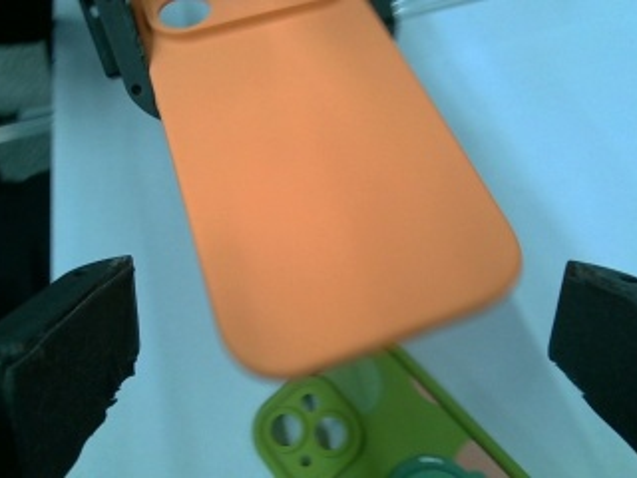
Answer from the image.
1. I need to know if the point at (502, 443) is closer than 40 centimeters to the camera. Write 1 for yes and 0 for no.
1
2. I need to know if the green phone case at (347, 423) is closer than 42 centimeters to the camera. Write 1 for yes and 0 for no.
1
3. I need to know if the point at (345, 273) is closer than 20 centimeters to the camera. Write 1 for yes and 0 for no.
1
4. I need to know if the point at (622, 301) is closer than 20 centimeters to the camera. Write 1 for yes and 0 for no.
1
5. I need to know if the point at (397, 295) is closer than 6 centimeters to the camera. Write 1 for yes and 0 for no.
0
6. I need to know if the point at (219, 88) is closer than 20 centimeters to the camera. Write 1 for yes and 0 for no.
1
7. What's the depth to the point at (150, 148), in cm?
26.3
